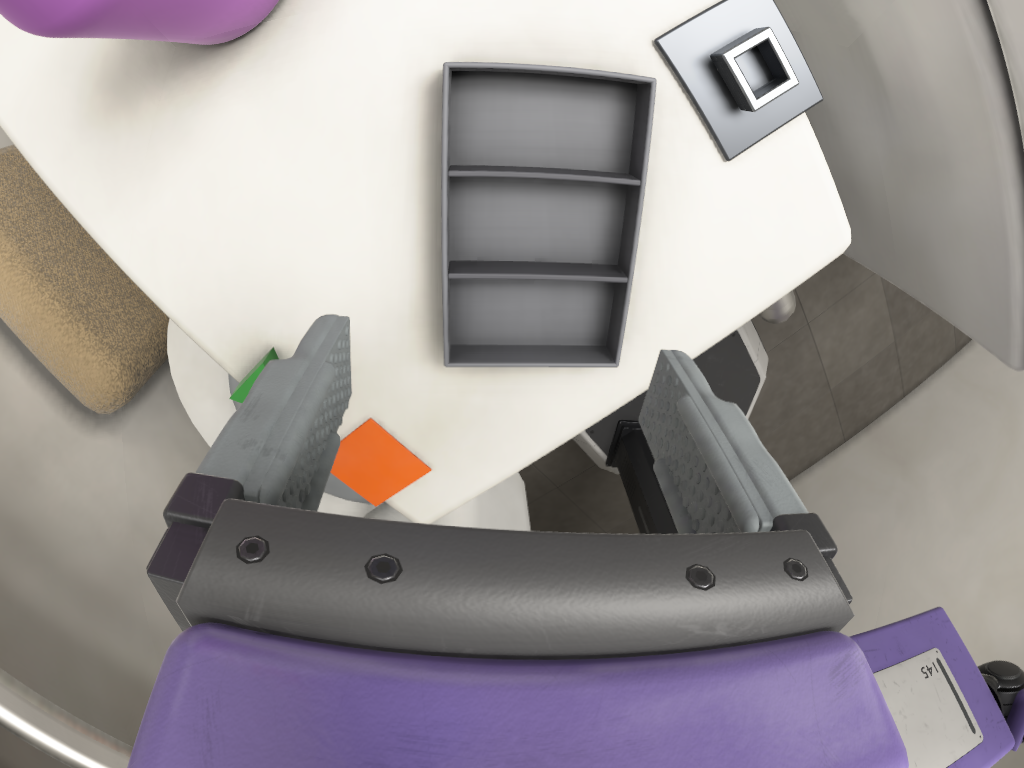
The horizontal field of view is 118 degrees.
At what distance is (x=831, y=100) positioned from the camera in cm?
44.5

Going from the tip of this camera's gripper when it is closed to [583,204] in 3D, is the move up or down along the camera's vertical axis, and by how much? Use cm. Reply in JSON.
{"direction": "up", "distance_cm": 9.2}

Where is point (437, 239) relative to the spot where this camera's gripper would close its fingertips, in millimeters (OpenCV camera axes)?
(-38, -74, 106)

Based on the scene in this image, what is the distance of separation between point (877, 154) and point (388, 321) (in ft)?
1.88

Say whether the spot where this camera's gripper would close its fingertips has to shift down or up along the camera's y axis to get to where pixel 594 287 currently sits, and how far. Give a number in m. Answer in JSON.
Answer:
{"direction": "up", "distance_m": 0.051}

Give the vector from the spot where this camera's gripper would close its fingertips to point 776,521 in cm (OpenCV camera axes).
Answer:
(5.6, 3.2, -6.6)

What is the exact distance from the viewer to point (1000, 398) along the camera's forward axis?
1.13m

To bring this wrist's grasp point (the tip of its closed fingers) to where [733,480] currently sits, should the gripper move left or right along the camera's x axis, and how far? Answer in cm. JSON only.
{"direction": "right", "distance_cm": 5.1}

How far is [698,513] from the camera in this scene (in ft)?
0.38

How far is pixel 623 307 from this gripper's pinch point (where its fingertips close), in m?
0.13

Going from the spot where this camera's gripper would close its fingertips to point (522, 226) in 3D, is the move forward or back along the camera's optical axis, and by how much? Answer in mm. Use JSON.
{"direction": "forward", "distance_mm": 103}

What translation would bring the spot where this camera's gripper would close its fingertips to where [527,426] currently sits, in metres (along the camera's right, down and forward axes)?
(0.013, 0.032, 0.178)

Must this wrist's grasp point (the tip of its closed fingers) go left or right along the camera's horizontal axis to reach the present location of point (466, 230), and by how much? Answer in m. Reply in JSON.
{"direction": "left", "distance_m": 0.022}

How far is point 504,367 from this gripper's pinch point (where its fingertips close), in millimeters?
153

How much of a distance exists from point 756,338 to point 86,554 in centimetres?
133.9

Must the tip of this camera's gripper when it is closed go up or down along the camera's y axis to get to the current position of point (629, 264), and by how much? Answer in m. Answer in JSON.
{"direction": "up", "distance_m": 0.058}

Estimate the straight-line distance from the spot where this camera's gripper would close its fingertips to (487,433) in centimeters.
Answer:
18.4

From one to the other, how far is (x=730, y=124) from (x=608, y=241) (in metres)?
0.10

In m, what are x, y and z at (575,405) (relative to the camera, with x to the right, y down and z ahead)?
(0.042, 0.014, 0.325)

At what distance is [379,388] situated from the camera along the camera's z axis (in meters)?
0.31
